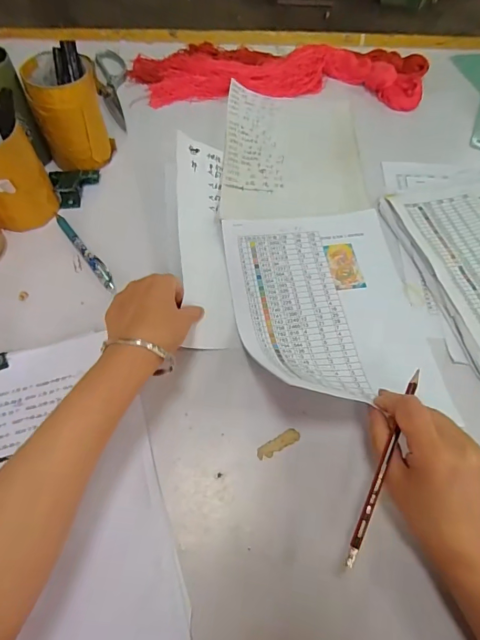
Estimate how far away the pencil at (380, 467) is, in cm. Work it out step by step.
Edges: (418, 369), (347, 566)
Real size across the view ≈ 17.9 cm
Size in pixels = √((418 - 347)² + (566 - 369)²) = 209 px
Focal length ≈ 390 px
Distance from the camera = focal length × real size / size in pixels = 390 × 17.9 / 209 = 33.4 cm
